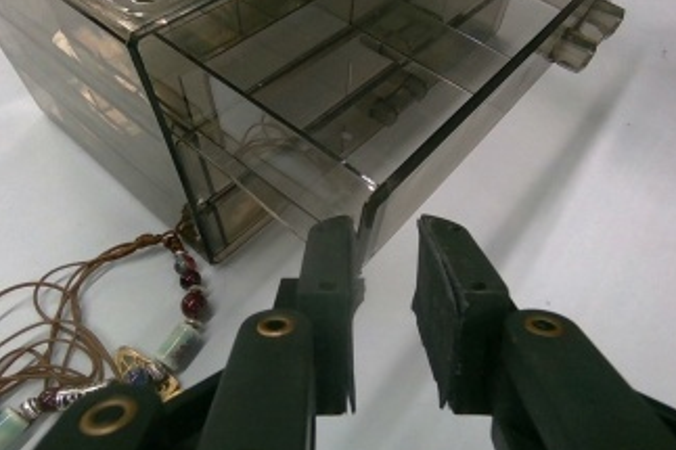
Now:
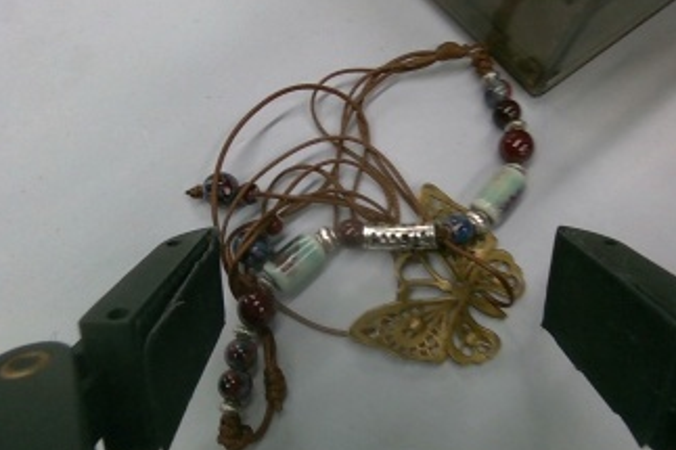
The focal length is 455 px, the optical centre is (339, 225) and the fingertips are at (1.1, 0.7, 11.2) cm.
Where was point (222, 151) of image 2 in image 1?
out of view
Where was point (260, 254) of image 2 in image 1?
out of view
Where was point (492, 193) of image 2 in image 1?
[168, 346]
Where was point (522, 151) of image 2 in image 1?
[194, 308]
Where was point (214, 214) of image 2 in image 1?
out of view
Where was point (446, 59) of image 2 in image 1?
[145, 246]
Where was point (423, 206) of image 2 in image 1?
[117, 365]
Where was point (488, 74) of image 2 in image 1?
[177, 252]
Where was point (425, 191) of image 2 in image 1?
[120, 352]
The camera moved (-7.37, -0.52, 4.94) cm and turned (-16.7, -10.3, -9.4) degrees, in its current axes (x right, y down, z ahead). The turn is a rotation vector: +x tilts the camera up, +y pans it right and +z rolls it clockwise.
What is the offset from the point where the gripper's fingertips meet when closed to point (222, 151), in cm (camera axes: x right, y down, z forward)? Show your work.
In image 1: out of view, so can't triangulate
Depth ≈ 12.5 cm
Right of the camera = (x - centre x) * depth / focal length = (222 - 339) * 12.5 / 455 = -3.2 cm
Down from the camera = (y - centre y) * depth / focal length = (151 - 225) * 12.5 / 455 = -2.0 cm
Offset = (right, down, depth) - fingertips = (-3.2, -2.0, 12.5) - (1.1, 0.7, 11.2) = (-4.3, -2.7, 1.3) cm
Between the fingers? no
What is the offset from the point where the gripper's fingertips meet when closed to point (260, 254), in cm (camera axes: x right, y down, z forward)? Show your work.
In image 1: out of view, so can't triangulate
Depth ≈ 11.8 cm
Right of the camera = (x - centre x) * depth / focal length = (260 - 339) * 11.8 / 455 = -2.0 cm
Down from the camera = (y - centre y) * depth / focal length = (254 - 225) * 11.8 / 455 = 0.8 cm
Offset = (right, down, depth) - fingertips = (-2.0, 0.8, 11.8) - (1.1, 0.7, 11.2) = (-3.1, 0.1, 0.6) cm
Between the fingers? maybe
